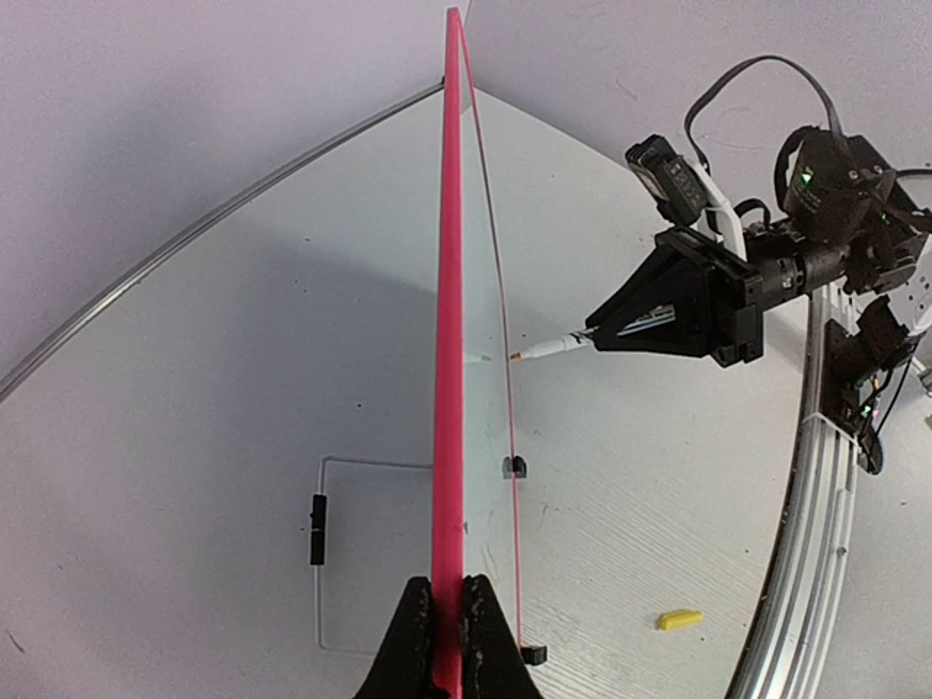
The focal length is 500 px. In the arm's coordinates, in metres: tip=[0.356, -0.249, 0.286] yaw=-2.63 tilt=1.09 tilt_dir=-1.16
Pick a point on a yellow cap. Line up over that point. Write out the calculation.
Yellow cap: at (688, 618)
Going straight down, the gripper lands at: (380, 637)
Offset right in the picture ≈ 0.265 m
Offset up in the picture ≈ 0.002 m
Picture right, in the arm's axes = (cos(yaw), sin(yaw)) = (cos(-2.63), sin(-2.63)) = (-0.872, -0.490)
Picture up, in the arm's axes = (-sin(yaw), cos(yaw)) = (0.490, -0.872)
Move = offset right × picture right + offset up × picture up = 0.265 × (-0.872, -0.490) + 0.002 × (0.490, -0.872) = (-0.230, -0.132) m
Goal = tip + move = (0.356, -0.249) + (-0.230, -0.132) = (0.126, -0.381) m
Length of the move = √((-0.230)² + (-0.132)²) = 0.265 m
Already lined up (within 0.02 m)? 0.265 ≥ 0.02, so no
